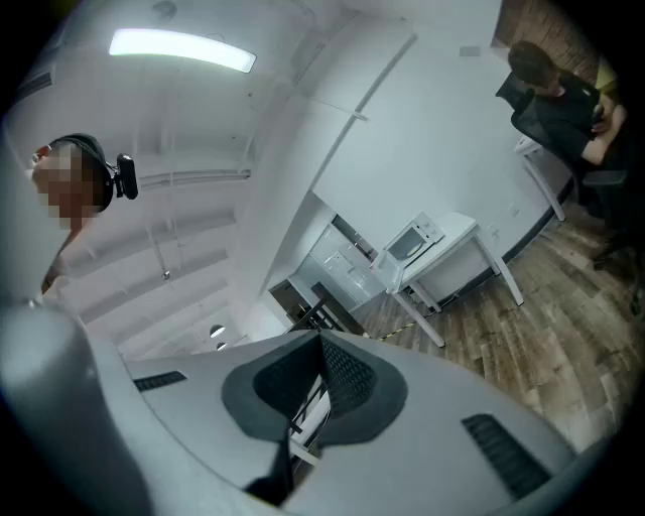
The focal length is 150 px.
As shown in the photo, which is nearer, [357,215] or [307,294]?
[357,215]

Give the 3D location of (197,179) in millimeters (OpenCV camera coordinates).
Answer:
(-1776, -1110, 1689)

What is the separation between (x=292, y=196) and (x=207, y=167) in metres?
1.35

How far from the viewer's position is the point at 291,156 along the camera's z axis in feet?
5.86

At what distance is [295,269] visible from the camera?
17.758 ft

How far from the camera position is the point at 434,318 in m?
1.42

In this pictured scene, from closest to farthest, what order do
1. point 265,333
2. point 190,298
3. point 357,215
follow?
point 357,215 → point 190,298 → point 265,333

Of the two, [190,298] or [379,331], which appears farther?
[190,298]

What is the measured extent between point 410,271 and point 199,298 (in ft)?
17.97

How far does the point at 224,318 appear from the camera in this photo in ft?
18.57

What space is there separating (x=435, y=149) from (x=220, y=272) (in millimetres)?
5579

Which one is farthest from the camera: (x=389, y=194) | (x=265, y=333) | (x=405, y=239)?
(x=265, y=333)

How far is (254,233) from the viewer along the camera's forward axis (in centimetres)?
284.0

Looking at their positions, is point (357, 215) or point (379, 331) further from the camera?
point (379, 331)

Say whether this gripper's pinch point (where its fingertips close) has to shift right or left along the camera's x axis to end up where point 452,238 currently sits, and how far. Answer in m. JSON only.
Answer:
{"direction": "right", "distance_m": 0.868}

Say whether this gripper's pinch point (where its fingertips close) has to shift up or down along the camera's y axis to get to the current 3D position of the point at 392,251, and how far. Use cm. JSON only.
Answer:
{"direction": "up", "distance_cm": 10.0}

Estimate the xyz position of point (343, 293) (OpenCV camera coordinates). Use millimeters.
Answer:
(729, 1191, 4790)

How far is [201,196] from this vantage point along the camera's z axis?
2.14m

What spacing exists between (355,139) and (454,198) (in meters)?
1.14

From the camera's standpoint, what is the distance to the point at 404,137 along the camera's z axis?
110.0cm

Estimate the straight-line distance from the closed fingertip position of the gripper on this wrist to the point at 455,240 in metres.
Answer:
1.07

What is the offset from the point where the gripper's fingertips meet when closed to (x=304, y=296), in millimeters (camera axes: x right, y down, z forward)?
(-546, 1357, 5139)

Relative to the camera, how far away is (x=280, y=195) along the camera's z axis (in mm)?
2125

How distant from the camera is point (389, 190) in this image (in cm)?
138.4

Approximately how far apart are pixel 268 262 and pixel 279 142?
81.85 inches

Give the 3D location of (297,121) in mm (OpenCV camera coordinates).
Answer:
(-287, -1719, 1537)

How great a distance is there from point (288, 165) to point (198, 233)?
2.18 metres
